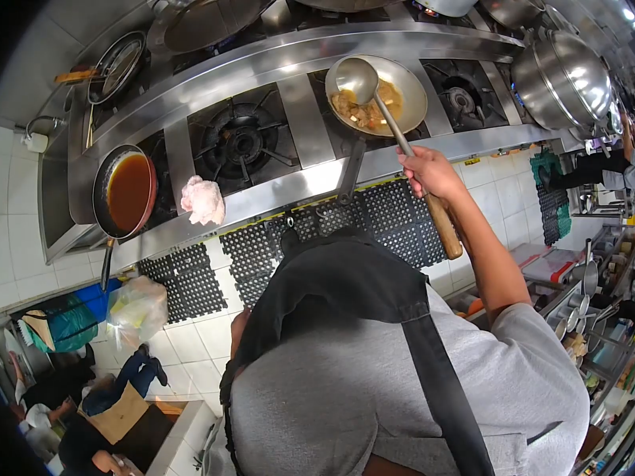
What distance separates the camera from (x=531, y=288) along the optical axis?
948 millimetres

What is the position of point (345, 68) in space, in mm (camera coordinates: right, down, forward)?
(60, -420, 494)

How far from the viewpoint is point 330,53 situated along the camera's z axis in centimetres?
63.8

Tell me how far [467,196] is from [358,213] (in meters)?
1.068

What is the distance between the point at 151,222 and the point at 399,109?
82.3cm

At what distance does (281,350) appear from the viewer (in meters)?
0.229

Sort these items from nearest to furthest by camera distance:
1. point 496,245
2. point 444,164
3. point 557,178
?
point 496,245
point 444,164
point 557,178

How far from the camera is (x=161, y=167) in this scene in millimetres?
618

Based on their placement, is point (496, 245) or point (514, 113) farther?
point (514, 113)

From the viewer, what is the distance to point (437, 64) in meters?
0.613

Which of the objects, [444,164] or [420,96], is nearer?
[444,164]

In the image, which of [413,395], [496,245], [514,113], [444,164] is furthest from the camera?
[514,113]

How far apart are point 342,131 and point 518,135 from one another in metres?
0.768

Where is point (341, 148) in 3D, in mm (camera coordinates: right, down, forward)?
(63, -244, 635)

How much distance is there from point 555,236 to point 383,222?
5.770 feet

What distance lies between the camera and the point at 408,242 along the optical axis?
1.429 m

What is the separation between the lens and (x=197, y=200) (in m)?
0.583

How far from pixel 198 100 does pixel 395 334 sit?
0.827 m

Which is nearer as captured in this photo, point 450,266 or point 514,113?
point 514,113

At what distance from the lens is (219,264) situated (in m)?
1.407

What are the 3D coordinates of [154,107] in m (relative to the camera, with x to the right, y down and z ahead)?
(-0.573, -0.441, 0.611)

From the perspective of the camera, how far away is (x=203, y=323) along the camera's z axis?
1.418 meters

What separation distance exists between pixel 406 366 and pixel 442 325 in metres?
0.058
